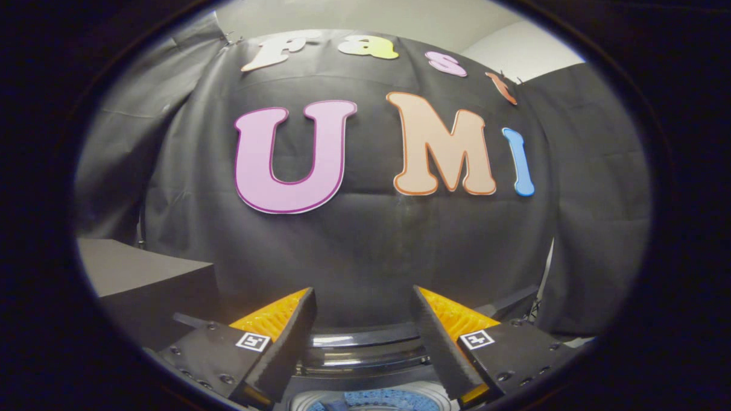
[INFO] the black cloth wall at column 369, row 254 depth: 42.9 cm
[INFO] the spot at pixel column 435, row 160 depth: 47.4 cm
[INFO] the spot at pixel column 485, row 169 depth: 51.7 cm
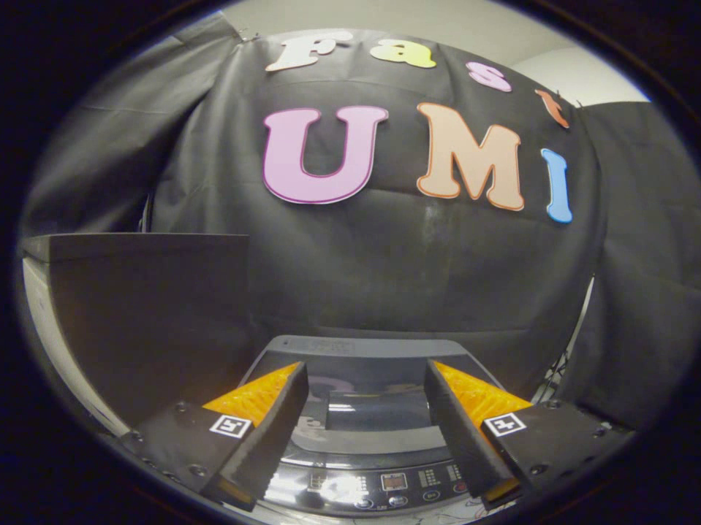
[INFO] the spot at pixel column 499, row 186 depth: 52.8 cm
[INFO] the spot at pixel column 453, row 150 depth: 50.9 cm
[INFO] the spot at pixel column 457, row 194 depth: 52.4 cm
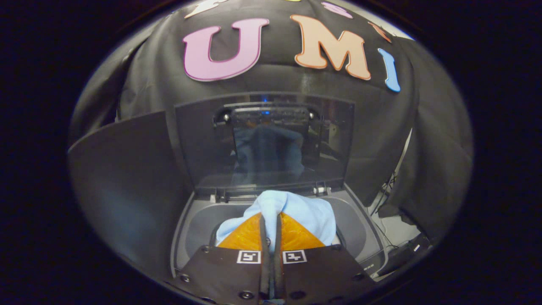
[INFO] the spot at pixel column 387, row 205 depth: 85.3 cm
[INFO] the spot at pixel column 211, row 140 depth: 23.6 cm
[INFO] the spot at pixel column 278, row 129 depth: 23.9 cm
